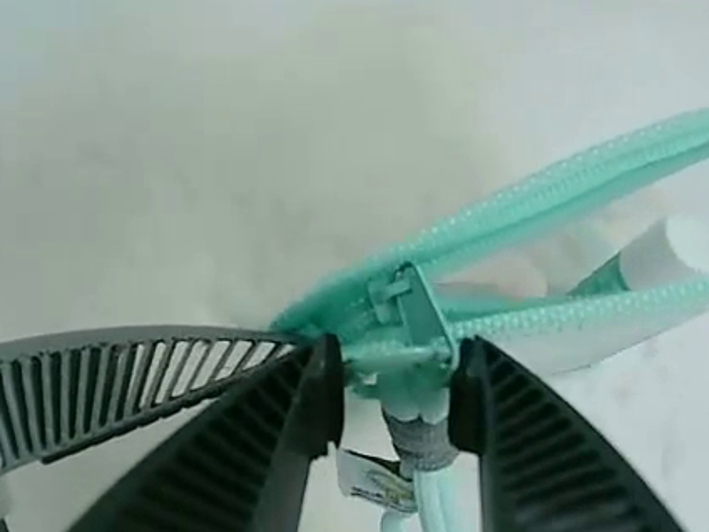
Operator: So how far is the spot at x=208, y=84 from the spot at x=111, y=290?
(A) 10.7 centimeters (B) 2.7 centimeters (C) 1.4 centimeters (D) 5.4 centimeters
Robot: (A)
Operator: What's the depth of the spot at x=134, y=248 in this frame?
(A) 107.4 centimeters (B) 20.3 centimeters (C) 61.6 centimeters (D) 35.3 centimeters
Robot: (D)
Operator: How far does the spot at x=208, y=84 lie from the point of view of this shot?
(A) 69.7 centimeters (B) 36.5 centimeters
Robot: (B)
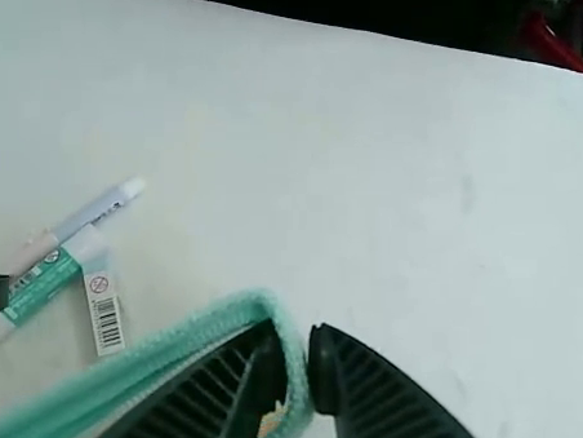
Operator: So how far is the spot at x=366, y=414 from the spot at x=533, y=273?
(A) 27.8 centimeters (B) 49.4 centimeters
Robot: (A)
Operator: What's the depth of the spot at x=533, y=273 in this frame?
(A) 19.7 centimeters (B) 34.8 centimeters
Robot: (B)
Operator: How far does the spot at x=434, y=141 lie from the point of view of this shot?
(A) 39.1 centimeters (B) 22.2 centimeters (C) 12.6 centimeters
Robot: (A)
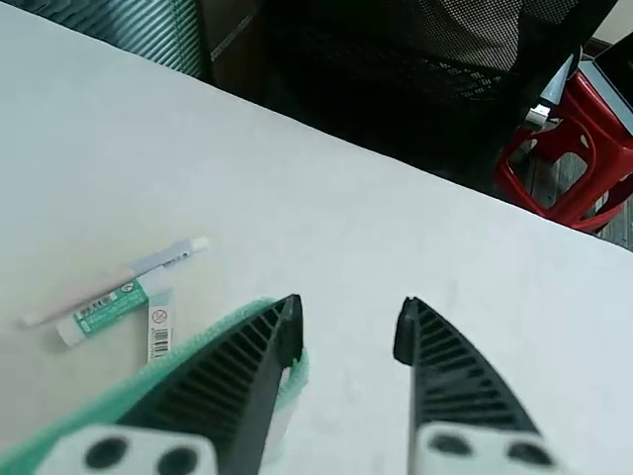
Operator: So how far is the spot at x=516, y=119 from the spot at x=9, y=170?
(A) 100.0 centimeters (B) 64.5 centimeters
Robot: (B)
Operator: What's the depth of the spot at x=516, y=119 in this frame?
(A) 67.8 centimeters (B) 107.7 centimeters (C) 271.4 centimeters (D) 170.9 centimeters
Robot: (A)
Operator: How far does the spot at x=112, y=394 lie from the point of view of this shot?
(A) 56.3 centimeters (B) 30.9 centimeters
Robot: (B)
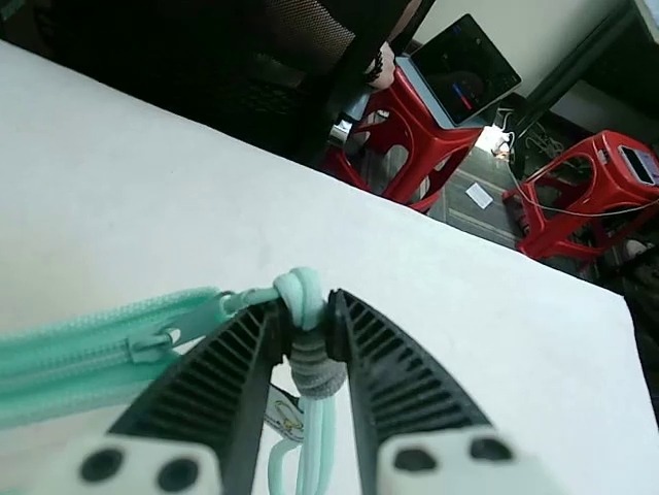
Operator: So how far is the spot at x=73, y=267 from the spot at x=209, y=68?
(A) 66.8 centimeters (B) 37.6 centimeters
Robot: (B)
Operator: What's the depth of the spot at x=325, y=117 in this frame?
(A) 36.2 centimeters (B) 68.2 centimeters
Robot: (B)
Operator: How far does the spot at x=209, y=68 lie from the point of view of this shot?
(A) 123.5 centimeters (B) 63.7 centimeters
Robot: (B)
